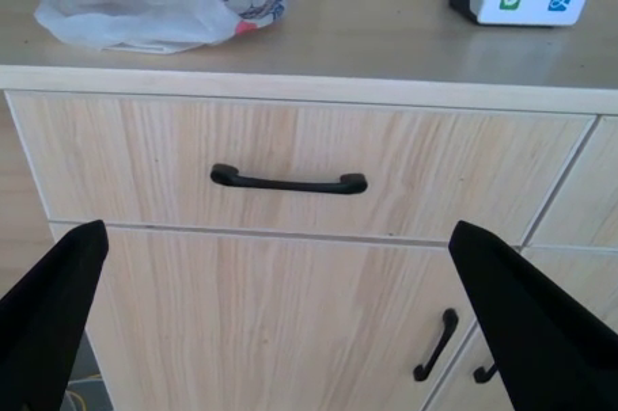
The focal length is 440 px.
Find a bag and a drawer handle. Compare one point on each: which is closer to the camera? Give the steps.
Bag: pixel (148, 26), depth ≈ 32.3 cm
Drawer handle: pixel (484, 375), depth ≈ 54.7 cm
Depths: 32.3 < 54.7
Closer: bag
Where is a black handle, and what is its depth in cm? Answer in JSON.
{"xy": [351, 185], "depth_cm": 36.1}
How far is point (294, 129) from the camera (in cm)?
34.4
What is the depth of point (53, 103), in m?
0.341
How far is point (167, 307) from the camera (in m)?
0.513
